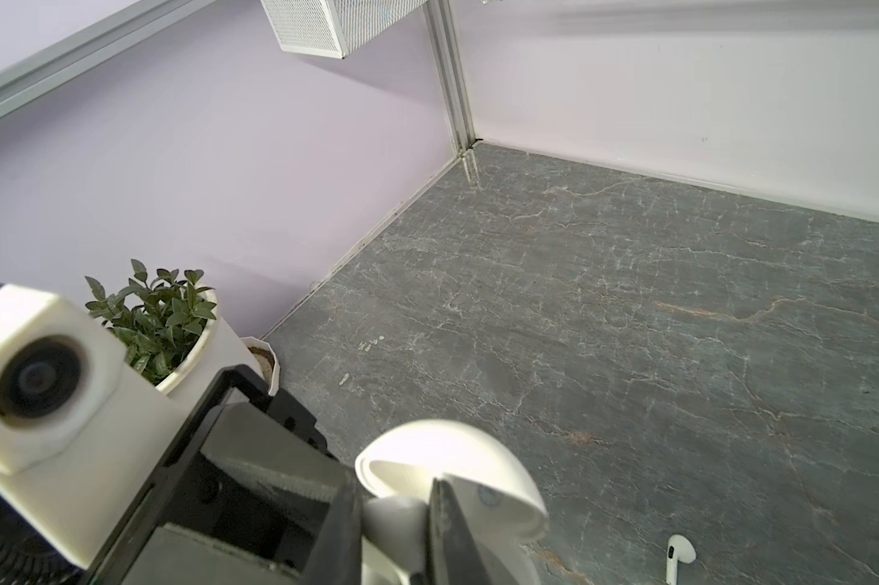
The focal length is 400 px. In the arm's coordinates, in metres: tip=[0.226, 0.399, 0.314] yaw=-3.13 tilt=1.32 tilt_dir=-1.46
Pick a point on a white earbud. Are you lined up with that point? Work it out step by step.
White earbud: pixel (395, 517)
Where the gripper would land if lowered vertically: (392, 510)
Offset right in the image ≈ 0.001 m
Offset up in the image ≈ -0.002 m
Image right, in the arm's axes = (cos(yaw), sin(yaw)) = (cos(-3.13), sin(-3.13)) = (-1.000, -0.012)
Image up, in the arm's axes = (-sin(yaw), cos(yaw)) = (0.012, -1.000)
Move = offset right * image right + offset up * image up = 0.001 * (-1.000, -0.012) + (-0.002) * (0.012, -1.000) = (-0.001, 0.002) m
New position = tip + move = (0.226, 0.399) + (-0.001, 0.002) = (0.225, 0.401) m
Length of the move = sqrt((-0.001)^2 + 0.002^2) = 0.002 m
Lined up (within 0.02 m)? 0.002 < 0.02, so yes
